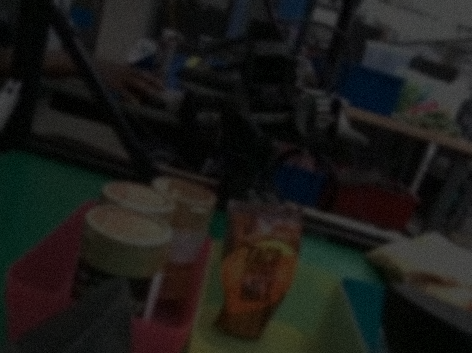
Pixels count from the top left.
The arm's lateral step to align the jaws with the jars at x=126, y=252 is 0.06 m to the left.
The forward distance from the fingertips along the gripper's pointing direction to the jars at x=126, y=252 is 0.16 m.
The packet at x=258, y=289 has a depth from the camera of 0.40 m.
